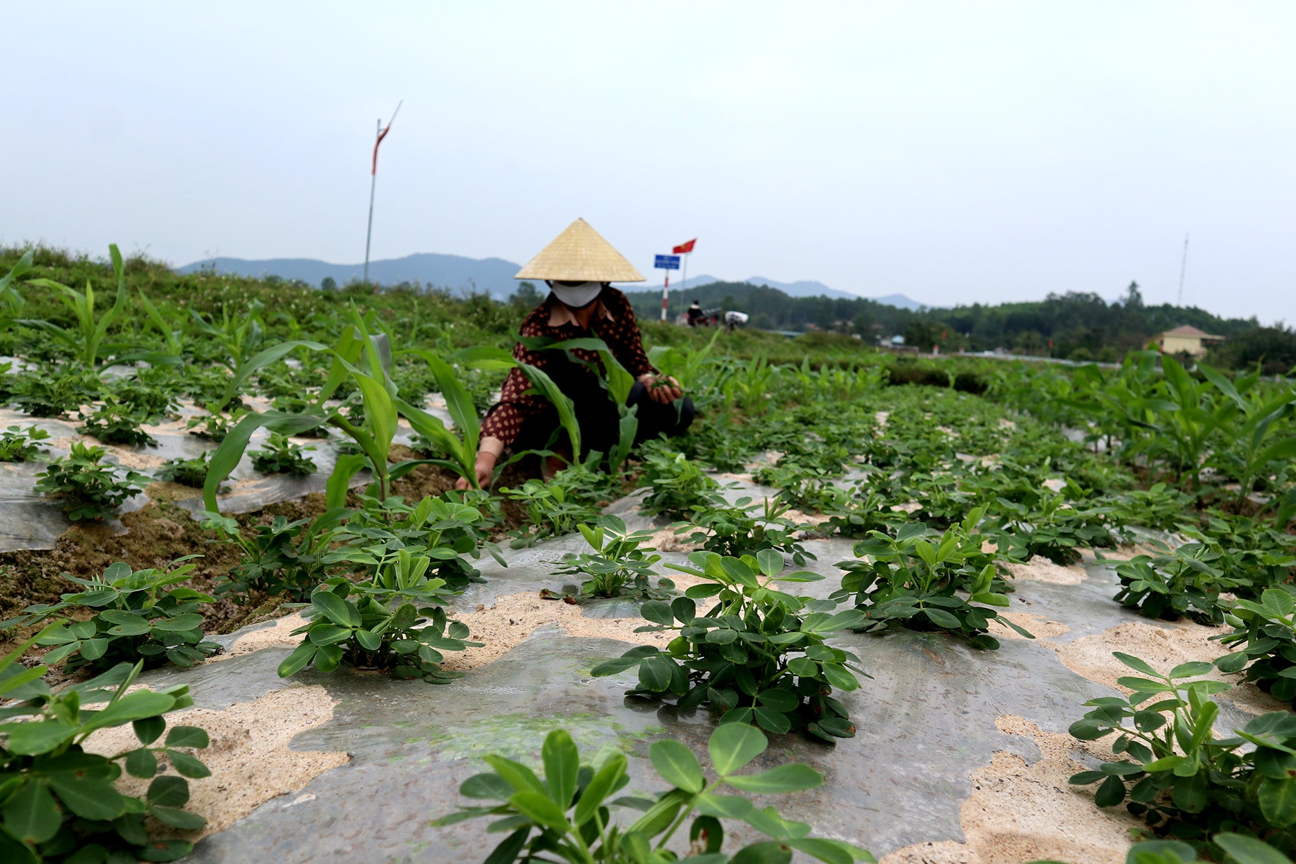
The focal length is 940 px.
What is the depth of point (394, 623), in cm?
144.4
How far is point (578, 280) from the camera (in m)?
3.058
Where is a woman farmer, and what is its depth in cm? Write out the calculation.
Pixel: (578, 380)
Edges: (552, 474), (601, 238)
Apparent size = √((601 − 552)² + (474 − 238)²) = 241 px
Actual size ≈ 81.3 cm
Distance = focal length × actual size / apparent size = 940 × 81.3 / 241 = 317.1 cm
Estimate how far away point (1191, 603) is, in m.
1.870
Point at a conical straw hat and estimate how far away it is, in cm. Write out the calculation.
Pixel: (579, 258)
Edges: (527, 261), (641, 274)
Apparent size = √((641 − 527)² + (274 − 261)²) = 115 px
Actual size ≈ 37.4 cm
Distance = focal length × actual size / apparent size = 940 × 37.4 / 115 = 305.7 cm
